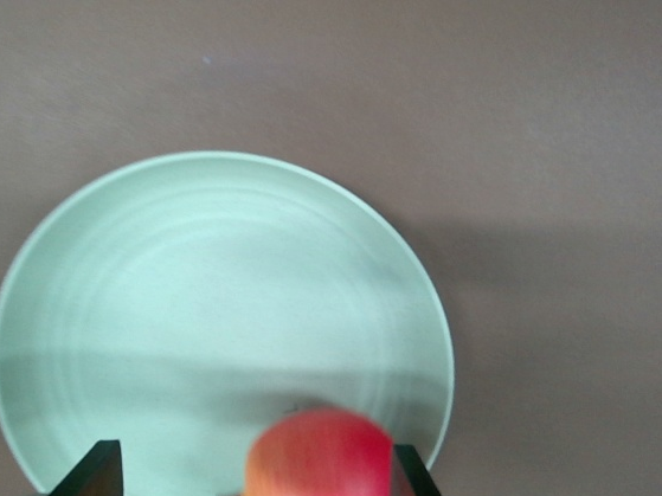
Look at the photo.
(1) From fingertips to the plate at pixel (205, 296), what's the distance? I need it in cm. Number only.
Solution: 9.6
